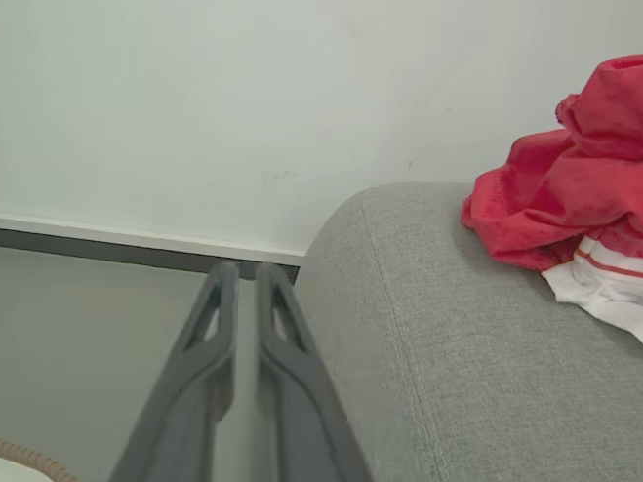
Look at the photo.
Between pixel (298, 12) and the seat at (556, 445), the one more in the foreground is the seat at (556, 445).
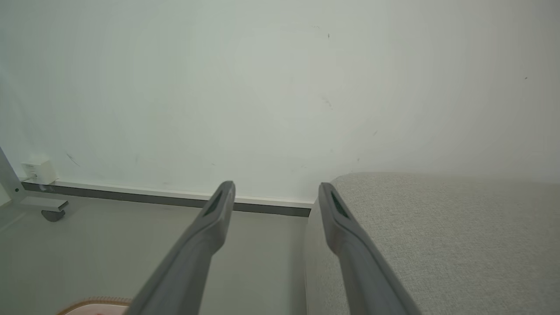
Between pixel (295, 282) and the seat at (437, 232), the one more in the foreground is the seat at (437, 232).
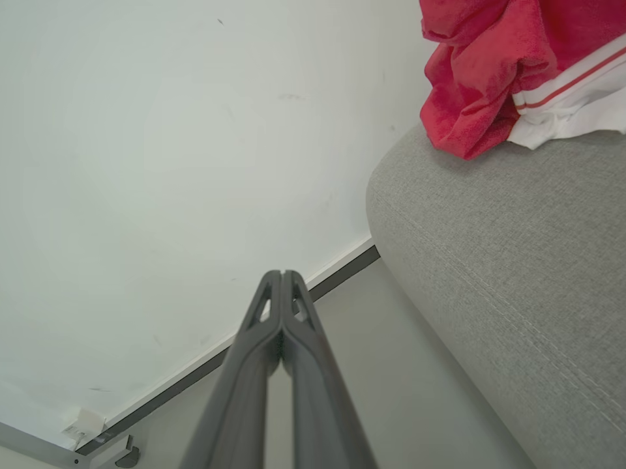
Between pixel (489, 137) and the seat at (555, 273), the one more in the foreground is the seat at (555, 273).
